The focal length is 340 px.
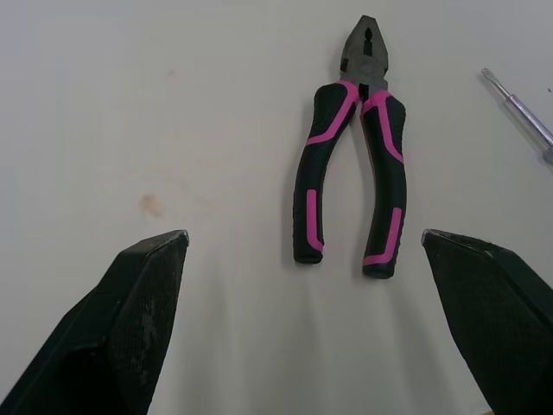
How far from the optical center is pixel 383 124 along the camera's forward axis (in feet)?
0.566

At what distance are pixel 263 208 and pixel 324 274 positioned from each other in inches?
1.75

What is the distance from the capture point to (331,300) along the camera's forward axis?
15.7cm

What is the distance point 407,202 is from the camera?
0.180 metres

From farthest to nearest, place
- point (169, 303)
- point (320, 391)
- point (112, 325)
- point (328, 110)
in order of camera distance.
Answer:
point (328, 110) > point (320, 391) > point (169, 303) > point (112, 325)

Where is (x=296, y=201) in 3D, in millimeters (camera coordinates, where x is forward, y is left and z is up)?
(159, -8, 4)

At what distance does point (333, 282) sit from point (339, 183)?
0.053 metres

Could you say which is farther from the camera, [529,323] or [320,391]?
[320,391]

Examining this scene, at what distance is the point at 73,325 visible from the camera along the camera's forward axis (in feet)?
0.190

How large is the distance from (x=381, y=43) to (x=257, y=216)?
0.421 ft

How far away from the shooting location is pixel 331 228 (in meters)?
0.171

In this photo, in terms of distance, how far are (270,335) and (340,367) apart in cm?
3.3

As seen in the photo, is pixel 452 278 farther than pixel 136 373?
Yes

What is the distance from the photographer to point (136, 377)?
0.064 m

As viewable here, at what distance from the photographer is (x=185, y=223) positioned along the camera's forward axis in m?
0.168

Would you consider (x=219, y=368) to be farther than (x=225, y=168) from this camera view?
No

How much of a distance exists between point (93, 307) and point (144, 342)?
0.013 m

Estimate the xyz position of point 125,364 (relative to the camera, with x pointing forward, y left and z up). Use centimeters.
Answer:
(6.1, 2.8, -2.8)

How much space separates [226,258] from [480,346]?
0.112 m

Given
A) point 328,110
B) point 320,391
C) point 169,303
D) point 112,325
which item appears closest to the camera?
point 112,325

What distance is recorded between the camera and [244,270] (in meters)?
0.160

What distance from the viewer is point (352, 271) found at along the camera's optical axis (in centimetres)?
16.4

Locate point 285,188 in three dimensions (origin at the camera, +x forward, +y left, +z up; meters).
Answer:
(0.180, -0.003, 0.011)
